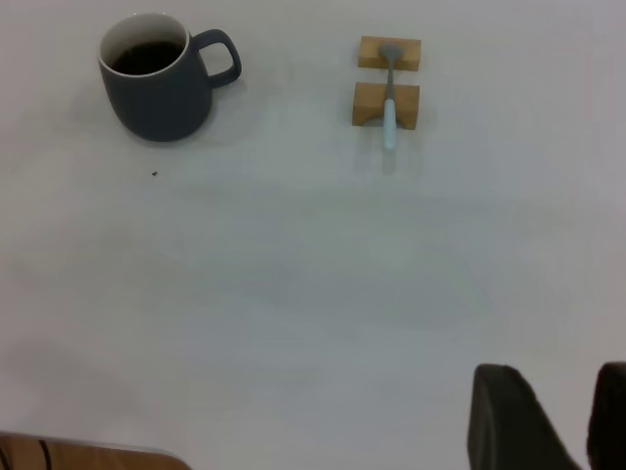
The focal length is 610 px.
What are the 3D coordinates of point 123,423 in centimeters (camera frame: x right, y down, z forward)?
(-14.1, 14.0, 45.7)

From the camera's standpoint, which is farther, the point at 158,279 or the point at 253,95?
the point at 253,95

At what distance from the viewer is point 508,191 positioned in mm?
548

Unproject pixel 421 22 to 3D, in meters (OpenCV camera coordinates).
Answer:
(0.115, -0.226, 0.656)

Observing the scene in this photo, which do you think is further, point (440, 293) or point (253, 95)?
point (253, 95)

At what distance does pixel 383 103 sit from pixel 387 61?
7.5 centimetres

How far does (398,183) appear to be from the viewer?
21.89 inches

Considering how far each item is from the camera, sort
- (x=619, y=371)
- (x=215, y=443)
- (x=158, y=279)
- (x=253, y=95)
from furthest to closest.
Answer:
(x=253, y=95), (x=158, y=279), (x=215, y=443), (x=619, y=371)

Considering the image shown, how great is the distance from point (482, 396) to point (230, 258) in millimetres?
428

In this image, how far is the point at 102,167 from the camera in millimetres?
575

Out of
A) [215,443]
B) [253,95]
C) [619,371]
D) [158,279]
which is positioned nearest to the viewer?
[619,371]

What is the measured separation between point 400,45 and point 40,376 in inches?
17.65

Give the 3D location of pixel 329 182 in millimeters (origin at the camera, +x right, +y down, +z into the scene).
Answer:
(15, -48, 559)

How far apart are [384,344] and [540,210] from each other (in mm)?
187

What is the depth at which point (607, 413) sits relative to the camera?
0.12 m

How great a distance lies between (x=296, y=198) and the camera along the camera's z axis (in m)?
0.55

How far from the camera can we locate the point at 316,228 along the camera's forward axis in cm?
53.5

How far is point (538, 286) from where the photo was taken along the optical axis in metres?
0.50

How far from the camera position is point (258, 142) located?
58.4 centimetres

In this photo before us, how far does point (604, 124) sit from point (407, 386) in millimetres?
321

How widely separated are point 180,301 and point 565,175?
1.168 ft

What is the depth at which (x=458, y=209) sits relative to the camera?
0.54 metres
